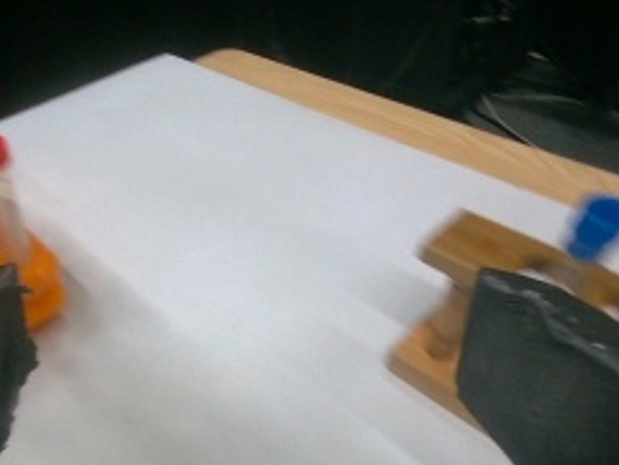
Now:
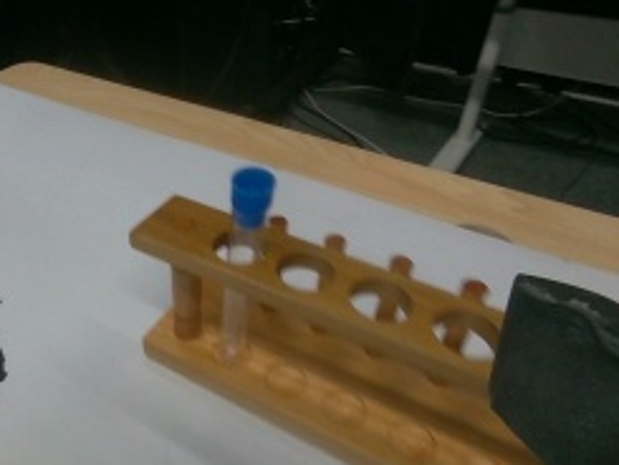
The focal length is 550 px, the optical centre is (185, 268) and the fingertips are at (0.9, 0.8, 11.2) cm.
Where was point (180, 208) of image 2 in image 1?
[475, 226]
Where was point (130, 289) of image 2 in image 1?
[363, 295]
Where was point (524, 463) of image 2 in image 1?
out of view
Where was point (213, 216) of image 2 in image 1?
[513, 238]
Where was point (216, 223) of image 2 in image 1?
[517, 246]
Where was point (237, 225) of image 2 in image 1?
[569, 254]
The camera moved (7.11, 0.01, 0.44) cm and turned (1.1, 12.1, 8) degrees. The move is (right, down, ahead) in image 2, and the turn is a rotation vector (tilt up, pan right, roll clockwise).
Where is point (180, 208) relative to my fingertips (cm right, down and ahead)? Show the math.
Match in image 1: (475, 226)
Lens distortion: small
With the camera's turn undone = (475, 226) rotated by (-1.1, -12.1, -8) degrees = (333, 211)
Disparity in x = 333 - 180 = 153 px
Pixels from centre = 333 - 185 = 148 px
Depth = (focal length * move right - pixels from centre * move ahead) / disparity = (550 * 7.11 - 148 * 0.44) / 153 = (3910.5 - 65.12) / 153 = 3845.38 / 153 = 25.1 cm
Right of the camera = (x - centre x) * depth / focal length = (180 - 185) * 25.1 / 550 = -0.2 cm
Down from the camera = (y - centre y) * depth / focal length = (208 - 268) * 25.1 / 550 = -2.7 cm
From the fingertips = (right, down, depth) - fingertips = (-0.2, -2.7, 25.1) - (0.9, 0.8, 11.2) = (-1.1, -3.5, 13.9) cm
Between the fingers? no
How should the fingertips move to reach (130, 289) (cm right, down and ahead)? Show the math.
Match in image 1: (363, 295)
Lens distortion: small
With the camera's turn undone = (363, 295) rotated by (-1.1, -12.1, -8) degrees = (244, 288)
Disparity in x = 244 - 130 = 114 px
Pixels from centre = 244 - 185 = 59 px
Depth = (focal length * move right - pixels from centre * move ahead) / disparity = (550 * 7.11 - 59 * 0.44) / 114 = (3910.5 - 25.96) / 114 = 3884.54 / 114 = 34.1 cm
Right of the camera = (x - centre x) * depth / focal length = (130 - 185) * 34.1 / 550 = -3.4 cm
Down from the camera = (y - centre y) * depth / focal length = (289 - 268) * 34.1 / 550 = 1.3 cm
From the fingertips = (right, down, depth) - fingertips = (-3.4, 1.3, 34.1) - (0.9, 0.8, 11.2) = (-4.3, 0.5, 22.9) cm
Between the fingers? no
